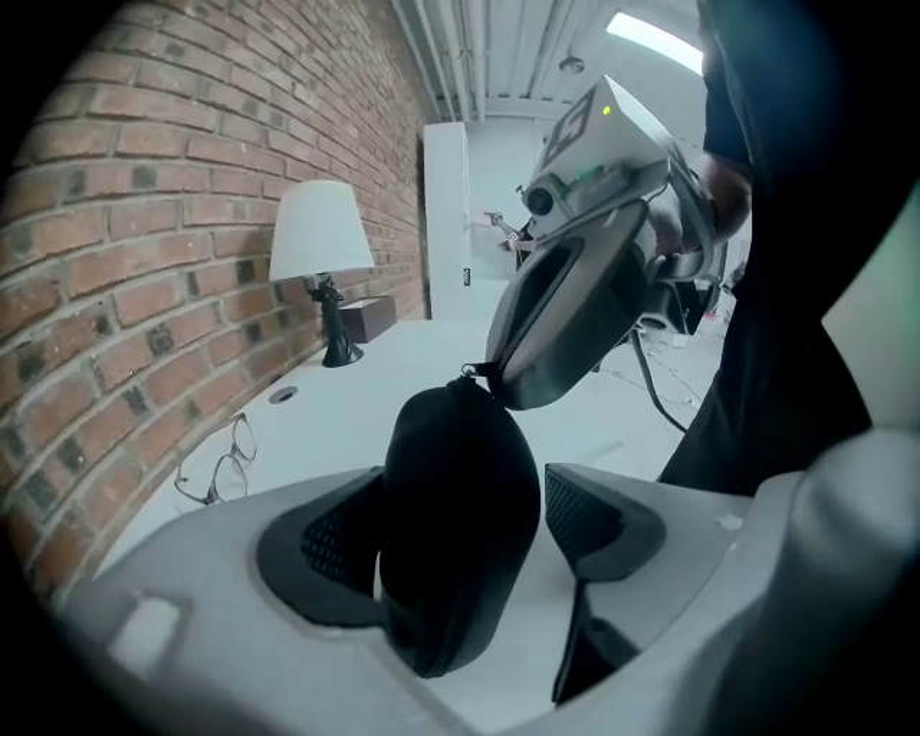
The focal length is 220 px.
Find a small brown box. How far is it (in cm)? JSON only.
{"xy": [371, 315], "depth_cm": 57.0}
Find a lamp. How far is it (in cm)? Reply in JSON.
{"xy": [321, 239], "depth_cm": 30.2}
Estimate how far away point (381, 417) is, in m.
0.289
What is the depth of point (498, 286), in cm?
156.3
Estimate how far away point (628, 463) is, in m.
0.200
